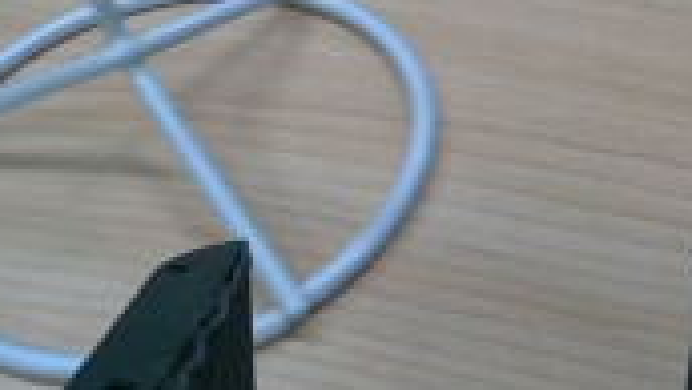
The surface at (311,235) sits 0.20 m from the camera.
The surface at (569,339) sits 0.17 m from the camera.
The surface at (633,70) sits 0.22 m from the camera.
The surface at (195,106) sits 0.24 m from the camera.
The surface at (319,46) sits 0.25 m from the camera.
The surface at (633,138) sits 0.21 m from the camera.
